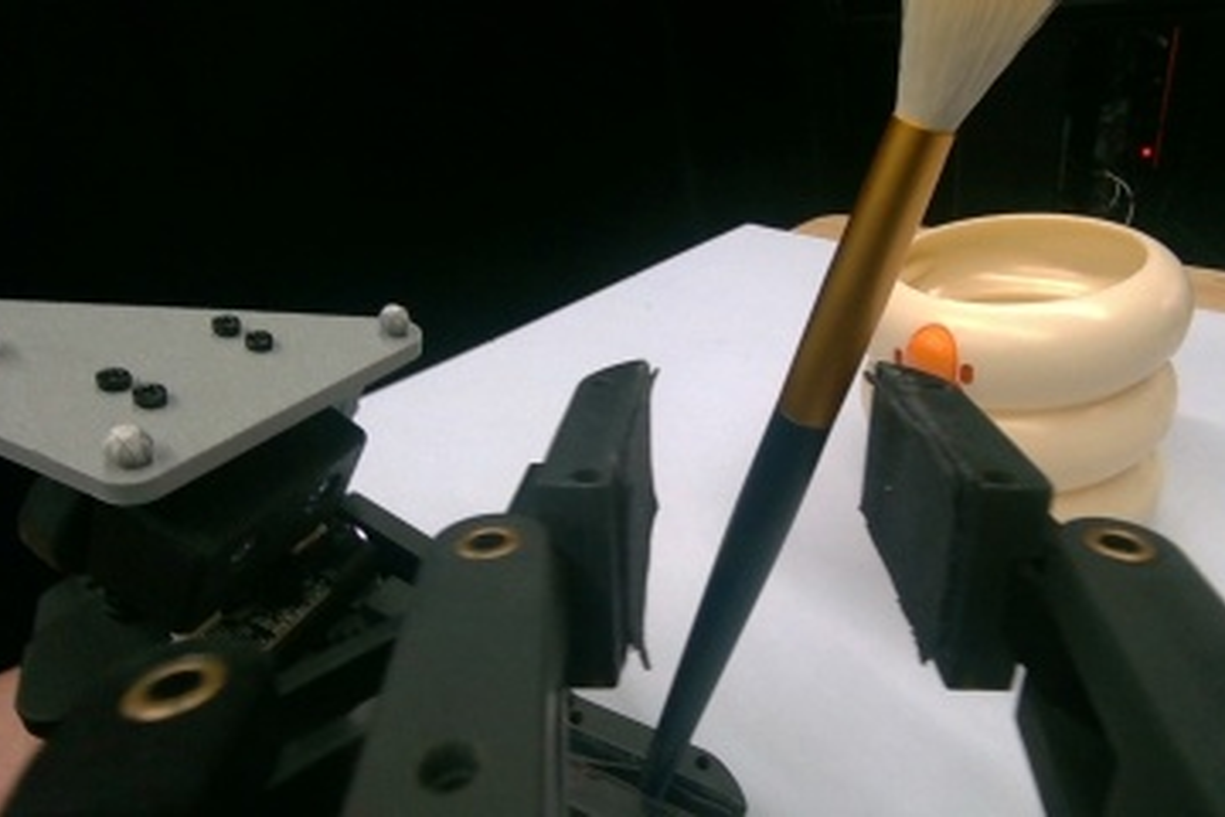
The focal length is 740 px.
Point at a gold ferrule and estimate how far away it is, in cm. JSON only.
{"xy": [903, 178], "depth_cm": 7.4}
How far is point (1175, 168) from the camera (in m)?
1.609
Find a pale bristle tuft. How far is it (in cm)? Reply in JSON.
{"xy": [961, 35], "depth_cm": 6.7}
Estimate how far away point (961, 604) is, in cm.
7.7
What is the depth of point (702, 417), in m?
0.378
